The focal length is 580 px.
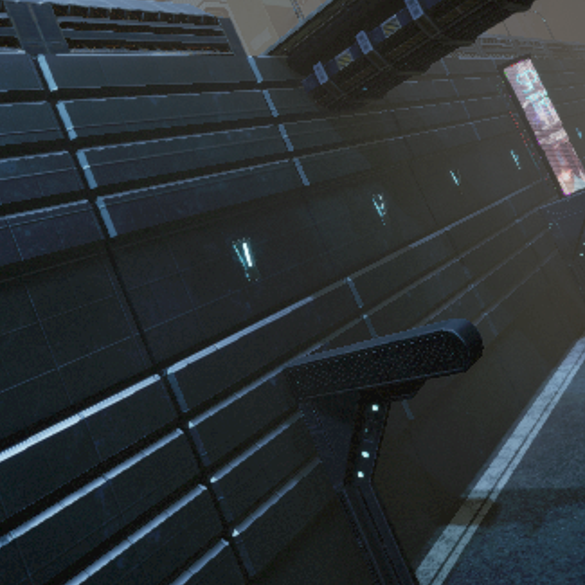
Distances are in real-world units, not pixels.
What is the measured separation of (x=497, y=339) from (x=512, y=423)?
255cm

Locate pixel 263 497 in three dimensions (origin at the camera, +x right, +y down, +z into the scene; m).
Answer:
(-0.59, 3.55, 10.43)

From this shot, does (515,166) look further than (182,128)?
Yes

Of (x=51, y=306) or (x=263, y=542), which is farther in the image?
(x=263, y=542)

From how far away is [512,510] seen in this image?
14.0 m

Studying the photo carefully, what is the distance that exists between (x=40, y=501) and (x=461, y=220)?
16.2 metres

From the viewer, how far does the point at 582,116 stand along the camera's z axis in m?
37.6

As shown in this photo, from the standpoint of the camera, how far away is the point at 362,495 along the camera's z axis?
11594 mm

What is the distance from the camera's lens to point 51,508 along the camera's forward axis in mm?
7526

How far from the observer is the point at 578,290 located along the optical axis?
25730mm

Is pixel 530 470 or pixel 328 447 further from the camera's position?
pixel 530 470

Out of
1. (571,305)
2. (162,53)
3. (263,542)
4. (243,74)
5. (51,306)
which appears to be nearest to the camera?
(51,306)

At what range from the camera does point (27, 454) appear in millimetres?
7394

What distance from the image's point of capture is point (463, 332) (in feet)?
31.0

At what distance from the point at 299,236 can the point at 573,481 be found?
797cm

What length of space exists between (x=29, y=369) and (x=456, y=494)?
36.4 ft

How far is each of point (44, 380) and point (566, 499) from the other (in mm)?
11191

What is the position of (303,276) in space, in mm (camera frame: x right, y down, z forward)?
(153, -404, 13276)

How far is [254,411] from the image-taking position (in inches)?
422

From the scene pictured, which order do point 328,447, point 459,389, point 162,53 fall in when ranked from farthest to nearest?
point 459,389 > point 162,53 > point 328,447

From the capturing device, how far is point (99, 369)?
878 centimetres

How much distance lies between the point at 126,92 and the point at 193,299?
4.27 metres

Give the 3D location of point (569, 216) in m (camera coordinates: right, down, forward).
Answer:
(10.62, -3.12, 25.04)
